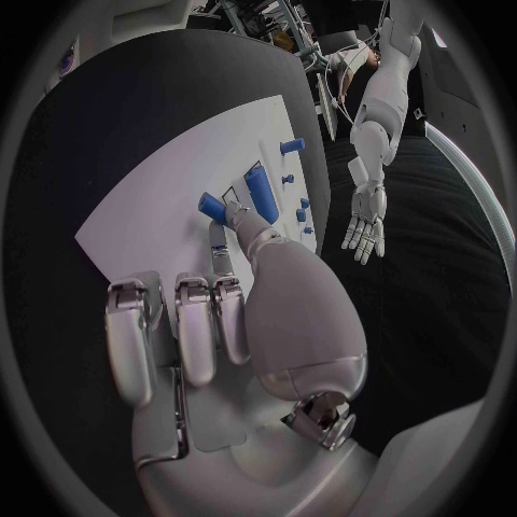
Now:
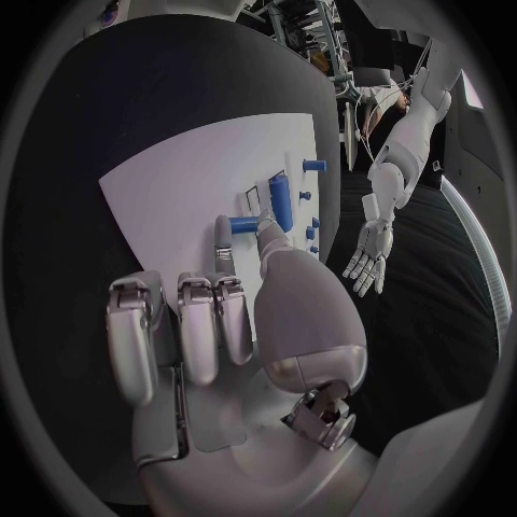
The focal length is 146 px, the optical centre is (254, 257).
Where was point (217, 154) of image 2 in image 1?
[186, 166]
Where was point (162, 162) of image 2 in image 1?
[132, 193]
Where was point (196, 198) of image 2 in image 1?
[173, 218]
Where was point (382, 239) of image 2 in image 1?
[376, 201]
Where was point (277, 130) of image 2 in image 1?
[246, 122]
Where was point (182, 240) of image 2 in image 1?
[167, 263]
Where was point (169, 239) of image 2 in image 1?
[154, 266]
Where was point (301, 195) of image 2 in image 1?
[283, 180]
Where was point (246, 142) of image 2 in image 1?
[214, 144]
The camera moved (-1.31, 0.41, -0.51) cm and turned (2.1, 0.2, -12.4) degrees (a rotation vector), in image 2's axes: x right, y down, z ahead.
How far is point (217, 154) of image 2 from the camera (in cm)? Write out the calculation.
In image 1: (186, 166)
Lens distortion: too large to triangulate
Estimated depth ≈ 13.2 cm
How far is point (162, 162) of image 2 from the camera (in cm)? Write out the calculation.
In image 1: (132, 193)
Lens distortion: too large to triangulate
Estimated depth ≈ 9.6 cm
